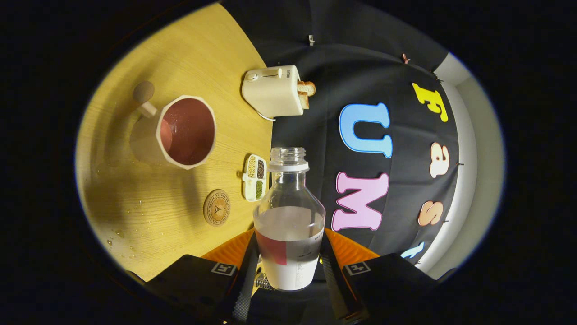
The camera's distance to pixel 318,81 comes out to 28.1 inches.
Pixel 387,152 sits 25.9 inches from the camera.
For pixel 377,97 versus pixel 287,97, the deeper object is pixel 377,97.
From where the picture was taken, pixel 370,247 is about 26.1 inches away.
Measured from the camera, pixel 311,153 is 28.2 inches away.
Judging by eye, pixel 202,157 is 4.7 inches from the camera.
The real-world distance between pixel 287,97 and pixel 318,81 is approximately 20.9 inches.
In the real scene, pixel 311,153 and pixel 377,97 are separated by 22.1 inches, point to point.
